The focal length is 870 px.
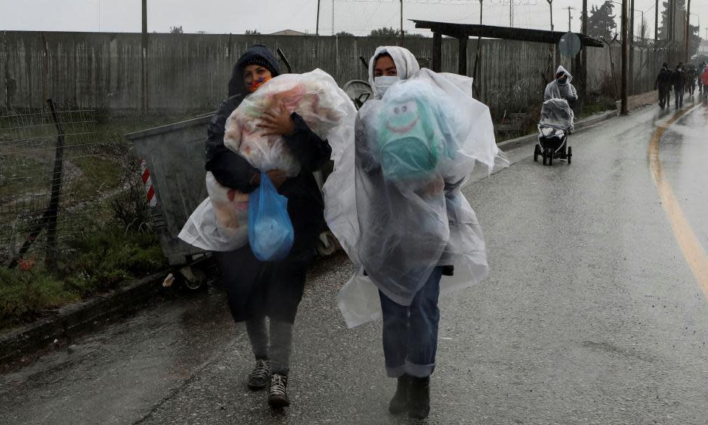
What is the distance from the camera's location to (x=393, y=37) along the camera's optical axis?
914 inches

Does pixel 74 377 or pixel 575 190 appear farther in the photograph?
pixel 575 190

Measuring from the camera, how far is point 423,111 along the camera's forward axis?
387 cm

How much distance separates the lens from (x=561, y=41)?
23615 millimetres

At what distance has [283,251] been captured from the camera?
4195mm

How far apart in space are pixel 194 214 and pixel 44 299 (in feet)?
6.88

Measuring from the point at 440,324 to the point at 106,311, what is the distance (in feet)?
8.29

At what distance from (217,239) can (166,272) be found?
290 cm

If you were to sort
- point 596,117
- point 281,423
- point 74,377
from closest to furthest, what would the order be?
point 281,423, point 74,377, point 596,117

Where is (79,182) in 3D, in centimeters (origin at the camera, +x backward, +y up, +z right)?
(-792, 27, -250)

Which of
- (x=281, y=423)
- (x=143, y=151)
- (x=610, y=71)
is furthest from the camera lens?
(x=610, y=71)

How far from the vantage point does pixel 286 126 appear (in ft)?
13.8

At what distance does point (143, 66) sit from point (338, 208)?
1835 centimetres

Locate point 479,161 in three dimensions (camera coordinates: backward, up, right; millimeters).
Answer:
(-4122, 242, 594)

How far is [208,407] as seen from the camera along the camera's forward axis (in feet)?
14.2

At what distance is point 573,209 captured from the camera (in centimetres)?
1027

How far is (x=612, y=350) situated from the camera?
202 inches

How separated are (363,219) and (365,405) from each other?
0.94m

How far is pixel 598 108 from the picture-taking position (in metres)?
31.1

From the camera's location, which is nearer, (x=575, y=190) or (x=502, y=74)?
(x=575, y=190)

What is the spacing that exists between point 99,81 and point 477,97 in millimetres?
10069

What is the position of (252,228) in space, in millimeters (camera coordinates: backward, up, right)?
(-4178, -78, -489)

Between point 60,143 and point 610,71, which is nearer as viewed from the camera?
point 60,143
